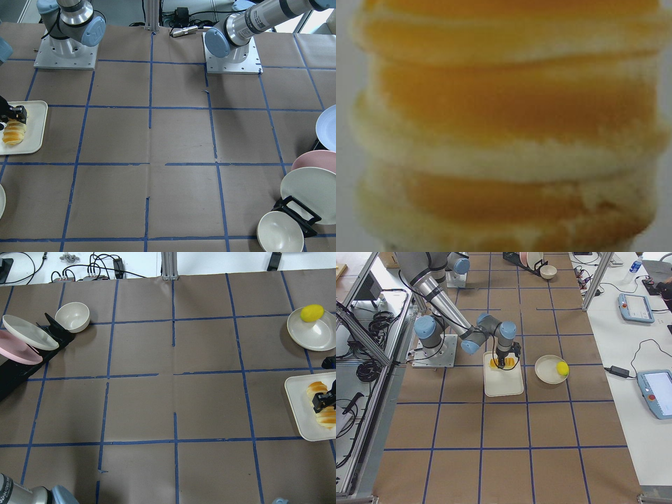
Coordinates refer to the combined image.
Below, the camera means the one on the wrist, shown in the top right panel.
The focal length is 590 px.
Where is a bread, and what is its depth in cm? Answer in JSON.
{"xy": [511, 147], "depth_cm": 10.1}
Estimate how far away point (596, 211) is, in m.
0.106
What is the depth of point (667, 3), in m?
0.136
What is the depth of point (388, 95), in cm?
10.8
